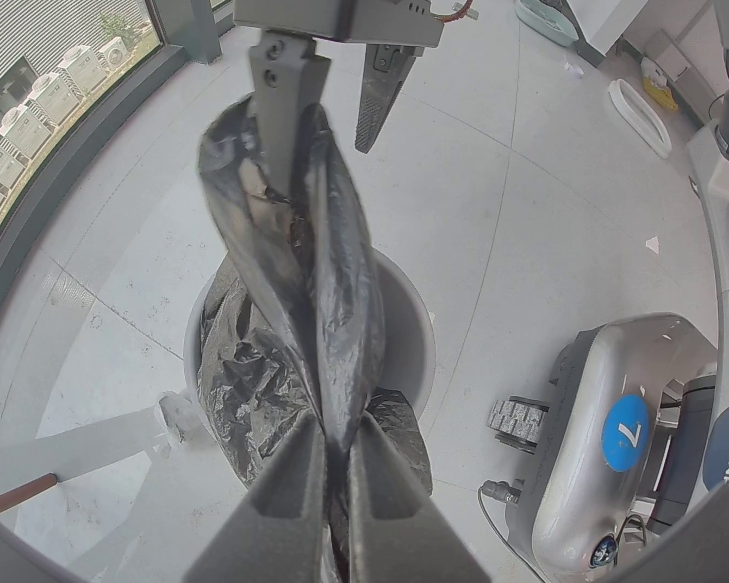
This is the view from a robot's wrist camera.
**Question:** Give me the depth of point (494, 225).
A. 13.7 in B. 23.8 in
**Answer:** B. 23.8 in

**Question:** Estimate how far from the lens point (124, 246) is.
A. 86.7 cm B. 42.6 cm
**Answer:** B. 42.6 cm

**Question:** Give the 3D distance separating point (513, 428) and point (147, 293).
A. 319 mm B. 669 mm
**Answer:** B. 669 mm

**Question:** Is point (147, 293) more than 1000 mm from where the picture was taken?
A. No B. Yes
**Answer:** A. No

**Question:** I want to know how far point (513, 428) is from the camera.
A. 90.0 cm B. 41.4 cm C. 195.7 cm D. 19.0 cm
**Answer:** B. 41.4 cm

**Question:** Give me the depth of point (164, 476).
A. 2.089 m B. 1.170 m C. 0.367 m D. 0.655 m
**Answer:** C. 0.367 m

